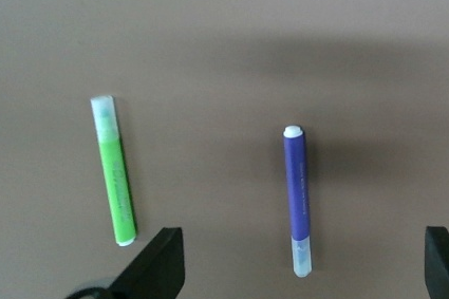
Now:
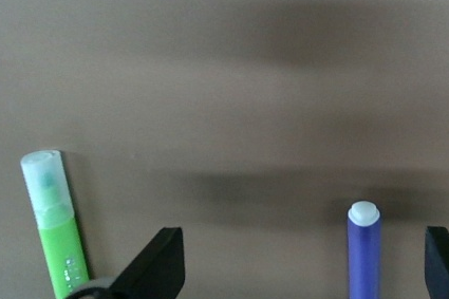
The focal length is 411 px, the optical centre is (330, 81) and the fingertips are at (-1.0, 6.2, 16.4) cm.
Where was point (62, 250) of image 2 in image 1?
[111, 156]
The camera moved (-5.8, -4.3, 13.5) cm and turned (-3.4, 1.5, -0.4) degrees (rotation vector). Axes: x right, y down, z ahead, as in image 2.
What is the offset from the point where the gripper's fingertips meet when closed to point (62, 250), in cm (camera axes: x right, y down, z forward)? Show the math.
In image 1: (111, 156)
Lens distortion: small
Without the rotation = (111, 156) rotated by (3.4, -1.5, 0.4) degrees = (99, 130)
Disparity in y = 130 − 250 = -120 px
Pixels from centre = 130 − 81 = 49 px
Depth = (focal length × move down − pixels from centre × move ahead) ÷ disparity = (411 × (-4.3) − 49 × 13.5) ÷ (-120) = (-1767.3 − 661.5) ÷ (-120) = -2428.8 ÷ (-120) = 20.2 cm
Right of the camera ≈ -13.3 cm
Down from the camera ≈ 8.4 cm
Offset = (right, down, depth) − fingertips = (-13.3, 8.4, 20.2) − (-1.0, 6.2, 16.4) = (-12.3, 2.2, 3.8) cm
Is that point where the fingertips would close? no
